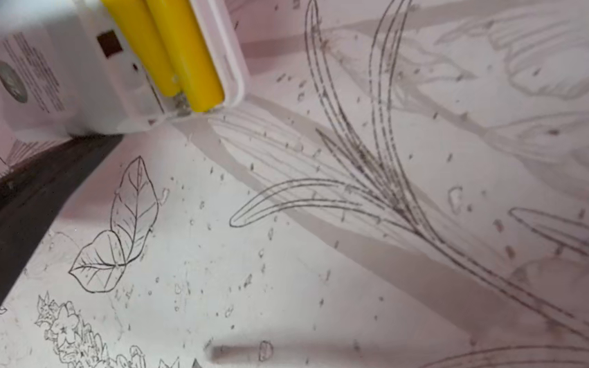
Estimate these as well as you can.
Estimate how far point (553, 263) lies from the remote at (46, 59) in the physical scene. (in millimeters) 149 millimeters
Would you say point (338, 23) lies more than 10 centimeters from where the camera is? Yep
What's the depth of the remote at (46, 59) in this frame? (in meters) 0.143 meters
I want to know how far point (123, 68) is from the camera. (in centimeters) 13.5 centimeters
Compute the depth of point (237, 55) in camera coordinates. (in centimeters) 12.9 centimeters
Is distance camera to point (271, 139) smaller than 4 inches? Nope
